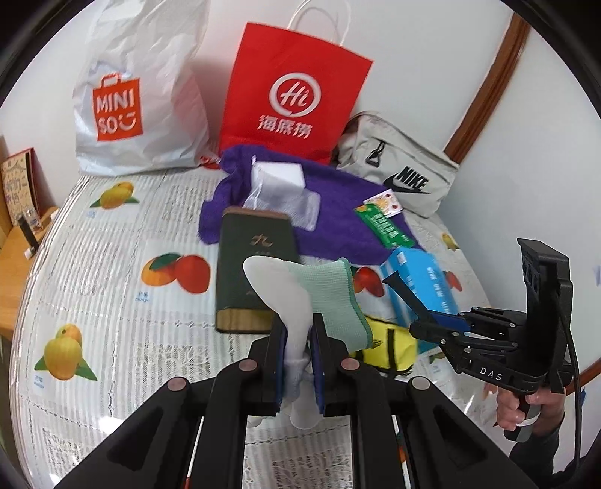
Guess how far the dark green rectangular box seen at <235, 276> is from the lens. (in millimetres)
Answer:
approx. 191 millimetres
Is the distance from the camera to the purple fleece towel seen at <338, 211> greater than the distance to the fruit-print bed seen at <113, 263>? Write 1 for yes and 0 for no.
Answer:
1
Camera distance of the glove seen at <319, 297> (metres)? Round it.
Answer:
approx. 0.15 metres
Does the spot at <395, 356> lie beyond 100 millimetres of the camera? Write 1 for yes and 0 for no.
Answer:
1
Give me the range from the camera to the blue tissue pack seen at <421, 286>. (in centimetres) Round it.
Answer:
approx. 28 centimetres
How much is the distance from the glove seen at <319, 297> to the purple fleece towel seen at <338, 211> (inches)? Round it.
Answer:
approx. 11 inches
